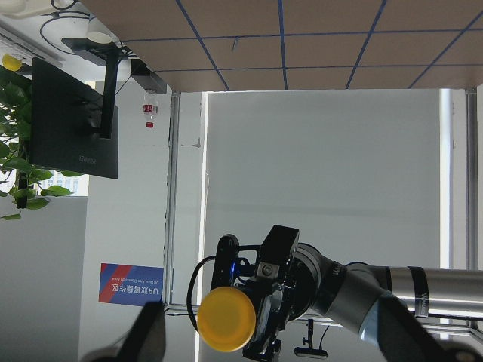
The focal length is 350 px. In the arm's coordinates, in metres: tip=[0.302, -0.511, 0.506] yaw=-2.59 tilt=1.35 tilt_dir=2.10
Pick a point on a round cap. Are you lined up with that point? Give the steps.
Round cap: pixel (227, 318)
Where the gripper would land if lowered vertically: above the picture
Gap right in the picture ~ -0.022 m
Gap up in the picture ~ -0.090 m
Picture right, in the arm's axes = (cos(yaw), sin(yaw)) = (cos(-2.59), sin(-2.59)) = (-0.852, -0.524)
Picture up, in the arm's axes = (-sin(yaw), cos(yaw)) = (0.524, -0.852)
Move = gap right * picture right + gap up * picture up = -0.022 * (-0.852, -0.524) + (-0.090) * (0.524, -0.852) = (-0.028, 0.088) m
Goal = tip + move = (0.302, -0.511) + (-0.028, 0.088) = (0.274, -0.423) m
Distance to move = sqrt((-0.028)**2 + 0.088**2) = 0.092 m
Lined up (within 0.02 m)? 0.092 >= 0.02, so no
